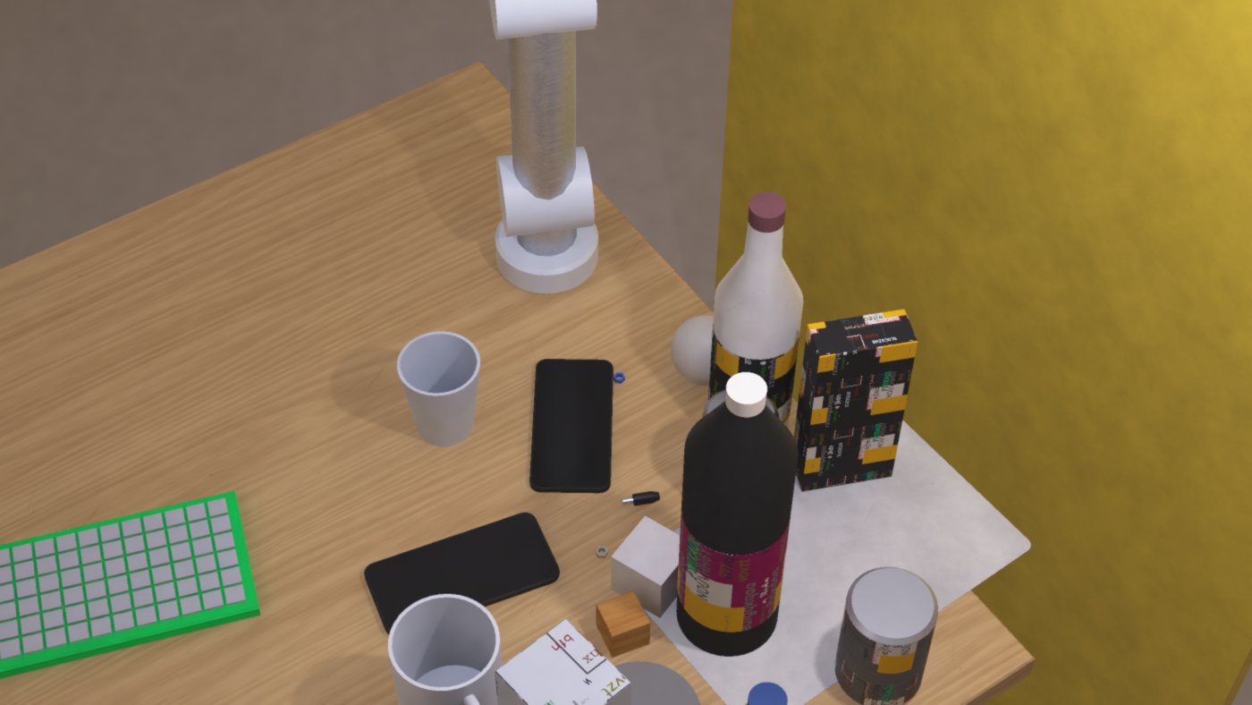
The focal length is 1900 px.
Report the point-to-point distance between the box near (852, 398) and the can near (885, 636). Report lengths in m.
0.2 m

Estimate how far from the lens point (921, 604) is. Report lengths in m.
1.5 m

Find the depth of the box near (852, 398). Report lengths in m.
1.6 m

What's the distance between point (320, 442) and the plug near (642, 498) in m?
0.3 m

